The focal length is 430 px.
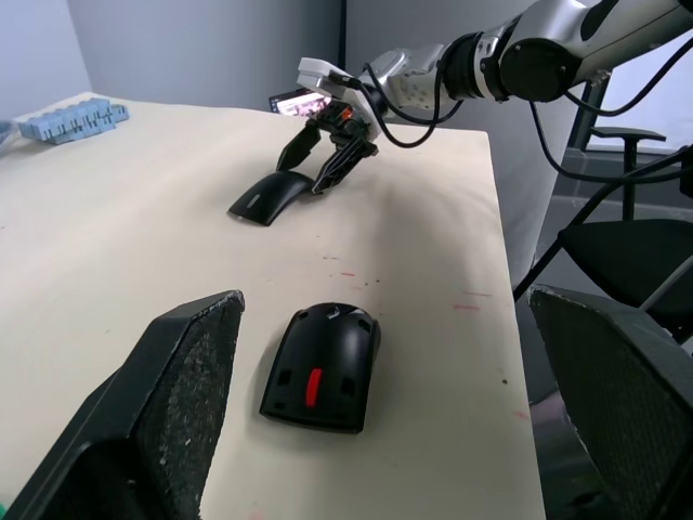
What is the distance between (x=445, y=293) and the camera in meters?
0.340

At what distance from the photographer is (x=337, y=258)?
38.1cm

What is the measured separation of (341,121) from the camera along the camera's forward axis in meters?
0.481

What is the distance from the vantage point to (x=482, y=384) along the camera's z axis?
0.858ft

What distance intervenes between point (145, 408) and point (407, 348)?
24.3 centimetres

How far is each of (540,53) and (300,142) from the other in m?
0.272

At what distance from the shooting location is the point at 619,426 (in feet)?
0.230

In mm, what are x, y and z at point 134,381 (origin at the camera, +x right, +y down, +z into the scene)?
(-31, 18, 62)

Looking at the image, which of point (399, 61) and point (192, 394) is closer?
point (192, 394)

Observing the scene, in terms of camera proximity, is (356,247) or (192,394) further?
(356,247)

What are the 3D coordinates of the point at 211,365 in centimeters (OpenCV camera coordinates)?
(-2.6, 2.1, 8.2)

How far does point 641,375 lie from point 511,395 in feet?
0.674

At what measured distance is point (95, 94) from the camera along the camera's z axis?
0.863 m

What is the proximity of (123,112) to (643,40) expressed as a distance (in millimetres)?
766

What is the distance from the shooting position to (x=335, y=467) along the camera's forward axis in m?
0.213

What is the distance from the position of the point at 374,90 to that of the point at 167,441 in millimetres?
471

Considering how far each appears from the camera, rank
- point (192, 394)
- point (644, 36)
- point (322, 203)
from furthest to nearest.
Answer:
1. point (322, 203)
2. point (644, 36)
3. point (192, 394)

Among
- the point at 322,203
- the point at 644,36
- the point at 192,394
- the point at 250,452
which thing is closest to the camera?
the point at 192,394

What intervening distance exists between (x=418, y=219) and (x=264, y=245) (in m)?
0.160

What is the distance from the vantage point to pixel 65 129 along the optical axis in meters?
0.628

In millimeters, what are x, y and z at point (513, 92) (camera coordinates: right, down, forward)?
(156, -157, 397)

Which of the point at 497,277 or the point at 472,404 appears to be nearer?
the point at 472,404

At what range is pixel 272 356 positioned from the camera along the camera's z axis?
11.11 inches
